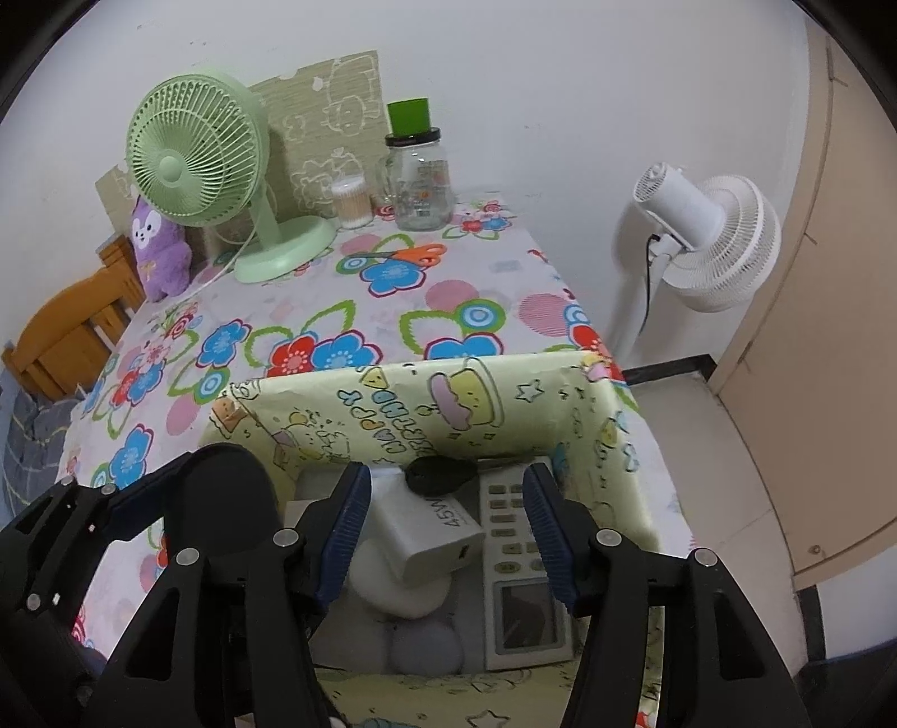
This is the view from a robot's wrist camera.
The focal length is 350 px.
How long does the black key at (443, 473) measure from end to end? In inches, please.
Around 1.5 in.
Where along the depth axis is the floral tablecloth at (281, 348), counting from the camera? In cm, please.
Around 32.2 cm.
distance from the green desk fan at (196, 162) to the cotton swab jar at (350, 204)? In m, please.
Around 0.252 m.
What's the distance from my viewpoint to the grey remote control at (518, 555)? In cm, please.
Around 15.9 cm.
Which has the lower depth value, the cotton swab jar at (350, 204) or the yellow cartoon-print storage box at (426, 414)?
The yellow cartoon-print storage box.
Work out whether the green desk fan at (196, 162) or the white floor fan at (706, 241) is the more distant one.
The white floor fan.
